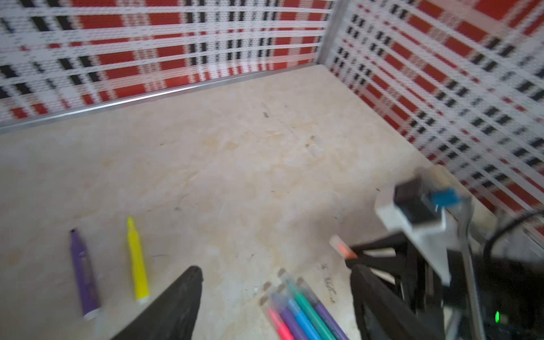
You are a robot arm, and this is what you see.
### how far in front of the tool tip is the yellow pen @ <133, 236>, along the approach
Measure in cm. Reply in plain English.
The remaining forward travel before the fingers are even with the yellow pen @ <133, 236> is 15.5 cm.

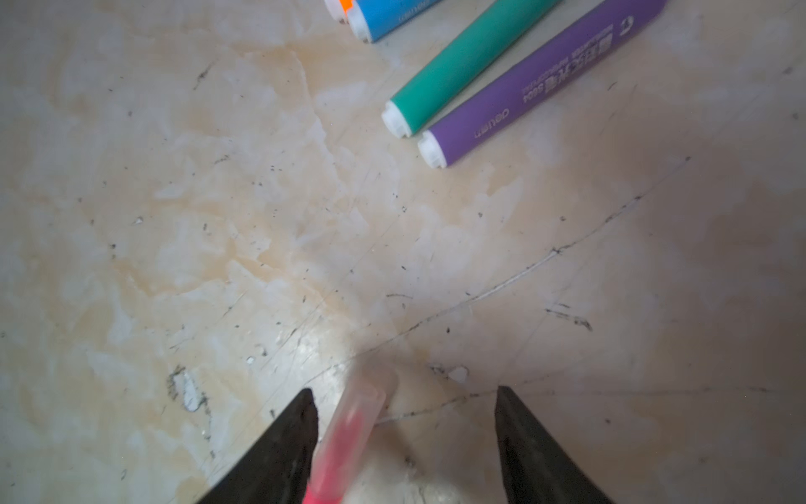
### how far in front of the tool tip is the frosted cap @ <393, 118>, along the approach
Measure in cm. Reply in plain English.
The remaining forward travel before the fingers are even with the frosted cap @ <393, 118> is 5.9 cm.

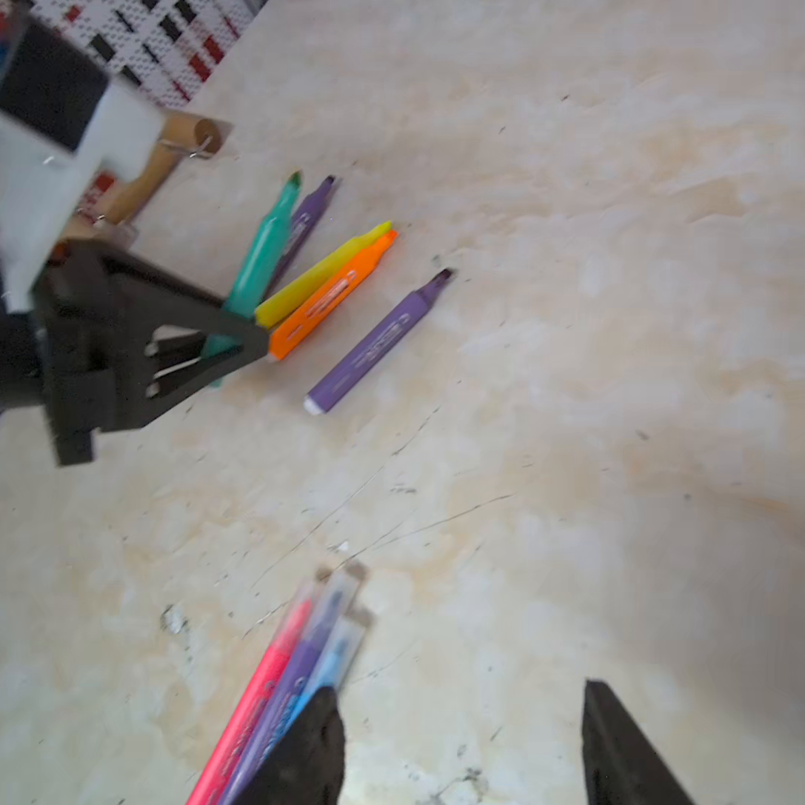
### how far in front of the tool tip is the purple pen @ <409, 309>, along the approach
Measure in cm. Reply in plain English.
The remaining forward travel before the fingers are even with the purple pen @ <409, 309> is 25.7 cm.

